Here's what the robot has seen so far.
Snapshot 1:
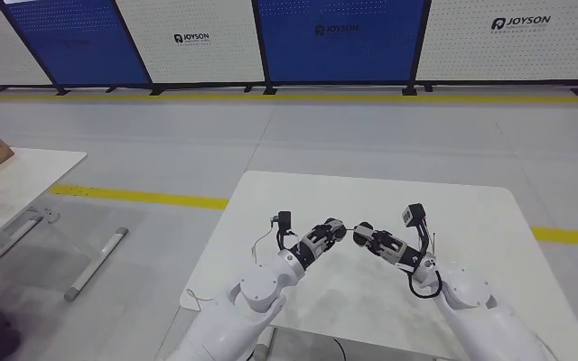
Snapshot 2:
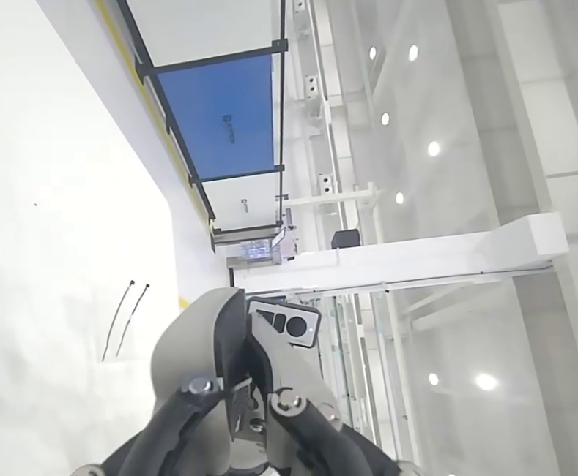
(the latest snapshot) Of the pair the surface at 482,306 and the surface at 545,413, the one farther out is the surface at 482,306.
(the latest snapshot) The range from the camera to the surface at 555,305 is 2.8 m.
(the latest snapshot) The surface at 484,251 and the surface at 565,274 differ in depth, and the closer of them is the surface at 565,274.
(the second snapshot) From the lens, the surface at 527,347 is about 3.0 m away.
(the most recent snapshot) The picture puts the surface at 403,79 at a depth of 4.8 m.
